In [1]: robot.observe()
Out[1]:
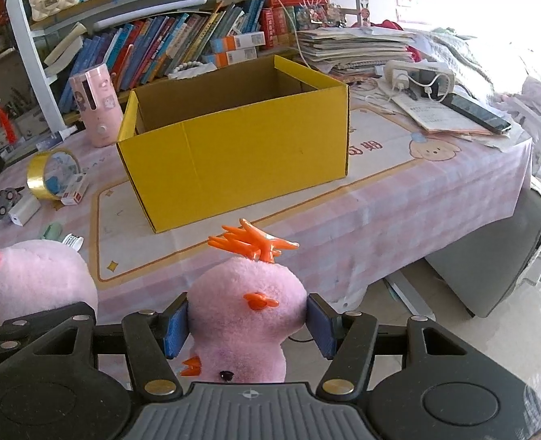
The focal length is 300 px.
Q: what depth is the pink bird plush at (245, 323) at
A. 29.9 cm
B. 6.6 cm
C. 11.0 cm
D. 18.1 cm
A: C
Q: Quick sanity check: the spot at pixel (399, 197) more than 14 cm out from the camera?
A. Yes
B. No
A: A
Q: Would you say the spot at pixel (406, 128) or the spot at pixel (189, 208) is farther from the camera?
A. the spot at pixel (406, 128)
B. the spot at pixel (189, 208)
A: A
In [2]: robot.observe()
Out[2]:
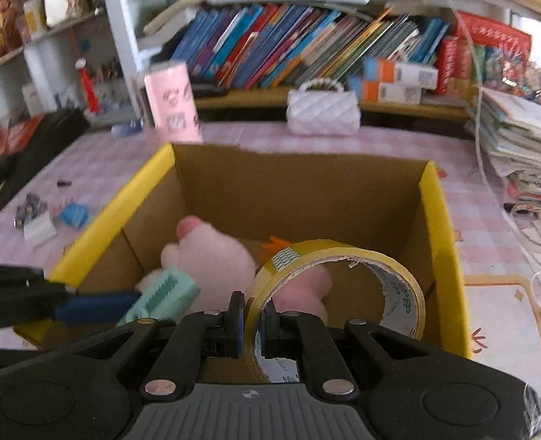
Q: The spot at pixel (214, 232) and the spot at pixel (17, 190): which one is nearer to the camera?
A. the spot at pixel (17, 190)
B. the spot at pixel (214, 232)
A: B
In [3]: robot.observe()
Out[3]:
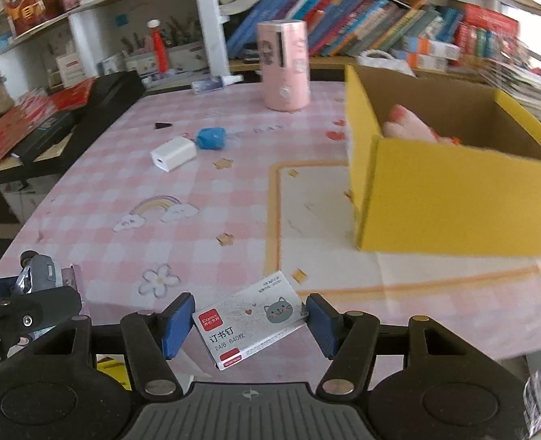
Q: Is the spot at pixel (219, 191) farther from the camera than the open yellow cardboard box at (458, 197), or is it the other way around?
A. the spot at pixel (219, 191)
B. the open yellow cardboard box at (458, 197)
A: A
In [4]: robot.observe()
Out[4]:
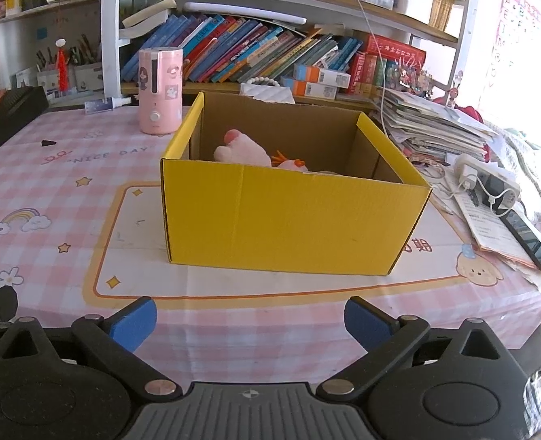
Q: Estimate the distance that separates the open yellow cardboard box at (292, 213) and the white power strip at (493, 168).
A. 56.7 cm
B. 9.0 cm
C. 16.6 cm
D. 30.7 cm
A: A
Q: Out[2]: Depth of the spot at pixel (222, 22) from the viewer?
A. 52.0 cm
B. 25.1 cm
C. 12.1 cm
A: A
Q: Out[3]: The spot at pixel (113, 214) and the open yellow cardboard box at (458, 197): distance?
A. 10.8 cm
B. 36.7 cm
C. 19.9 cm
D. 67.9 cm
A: B
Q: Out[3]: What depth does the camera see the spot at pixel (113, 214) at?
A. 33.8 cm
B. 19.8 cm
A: A
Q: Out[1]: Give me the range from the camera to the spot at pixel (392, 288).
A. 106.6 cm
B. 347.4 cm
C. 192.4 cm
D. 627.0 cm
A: A
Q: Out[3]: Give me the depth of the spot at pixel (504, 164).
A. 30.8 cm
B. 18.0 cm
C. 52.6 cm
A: B
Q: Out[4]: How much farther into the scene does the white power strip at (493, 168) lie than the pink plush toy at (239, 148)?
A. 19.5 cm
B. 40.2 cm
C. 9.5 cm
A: A
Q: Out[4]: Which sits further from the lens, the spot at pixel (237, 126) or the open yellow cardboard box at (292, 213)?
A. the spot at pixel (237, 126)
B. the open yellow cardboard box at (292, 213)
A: A
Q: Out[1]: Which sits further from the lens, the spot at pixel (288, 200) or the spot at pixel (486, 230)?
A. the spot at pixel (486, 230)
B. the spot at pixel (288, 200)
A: A
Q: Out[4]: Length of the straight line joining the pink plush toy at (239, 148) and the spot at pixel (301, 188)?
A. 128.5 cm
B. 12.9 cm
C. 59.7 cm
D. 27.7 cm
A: B
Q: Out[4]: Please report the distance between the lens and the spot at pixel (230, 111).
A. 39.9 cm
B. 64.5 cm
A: A
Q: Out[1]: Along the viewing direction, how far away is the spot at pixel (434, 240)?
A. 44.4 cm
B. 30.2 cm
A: A
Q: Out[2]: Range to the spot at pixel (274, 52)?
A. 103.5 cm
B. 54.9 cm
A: B
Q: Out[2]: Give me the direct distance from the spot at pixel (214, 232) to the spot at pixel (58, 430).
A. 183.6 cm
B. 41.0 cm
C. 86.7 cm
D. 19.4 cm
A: D
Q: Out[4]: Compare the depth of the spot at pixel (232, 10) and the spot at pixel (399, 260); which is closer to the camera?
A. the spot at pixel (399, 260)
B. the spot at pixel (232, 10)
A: A
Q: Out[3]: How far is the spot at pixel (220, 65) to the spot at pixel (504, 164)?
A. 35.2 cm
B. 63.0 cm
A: B
